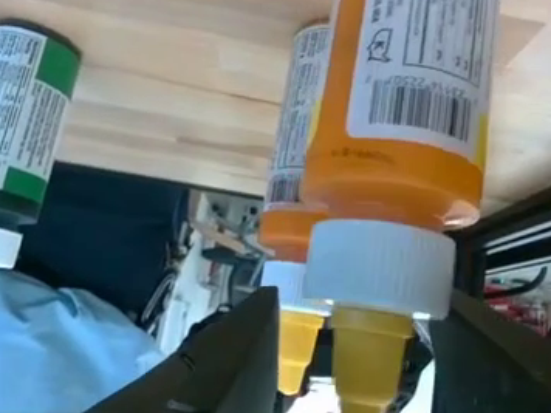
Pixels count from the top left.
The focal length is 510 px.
Input: If a marble started at the white cap at column 376, row 268 and rolled straight toward the right edge of the photo, would it cross the photo's centre line?
Output: no
Input: Ignoring the half of the frame that the white cap at column 376, row 268 is in, which half remains to look at, right or left?
Output: left
